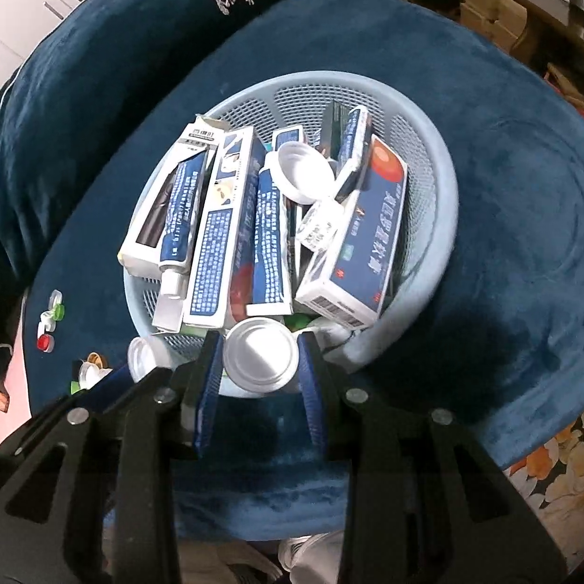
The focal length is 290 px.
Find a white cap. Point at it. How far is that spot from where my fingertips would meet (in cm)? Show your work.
Where the fingertips would meet: pixel (259, 352), depth ~ 12.9 cm
White cap: pixel (261, 355), depth ~ 12.1 cm
Forward = object depth - fingertip depth = 12.1 - 12.9 = -0.8 cm
Right of the fingertips ~ 0.1 cm
Down from the fingertips ~ -0.1 cm
Total distance = sqrt(forward**2 + right**2 + down**2) = sqrt((-0.8)**2 + 0.1**2 + (-0.1)**2) = 0.8 cm
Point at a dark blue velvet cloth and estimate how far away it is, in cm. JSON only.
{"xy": [478, 362], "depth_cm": 13.5}
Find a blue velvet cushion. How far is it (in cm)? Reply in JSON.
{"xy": [115, 57], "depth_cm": 35.3}
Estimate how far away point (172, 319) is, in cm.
15.1
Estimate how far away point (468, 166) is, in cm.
17.1
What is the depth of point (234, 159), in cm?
16.0
